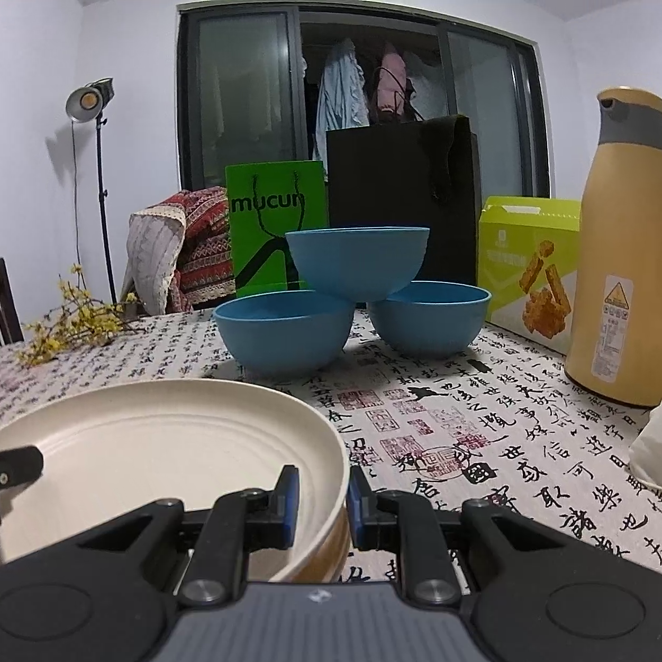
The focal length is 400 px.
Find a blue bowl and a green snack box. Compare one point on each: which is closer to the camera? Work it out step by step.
Blue bowl: pixel (362, 263), depth: about 35.0 cm
Green snack box: pixel (527, 237), depth: about 45.7 cm
Compare the depths: 35.0 < 45.7
Answer: blue bowl
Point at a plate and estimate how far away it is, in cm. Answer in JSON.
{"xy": [121, 447], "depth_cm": 19.6}
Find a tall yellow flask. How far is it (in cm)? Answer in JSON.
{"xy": [638, 237], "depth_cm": 24.9}
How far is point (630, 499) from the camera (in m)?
0.190
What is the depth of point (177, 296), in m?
1.028
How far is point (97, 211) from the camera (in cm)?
159.7
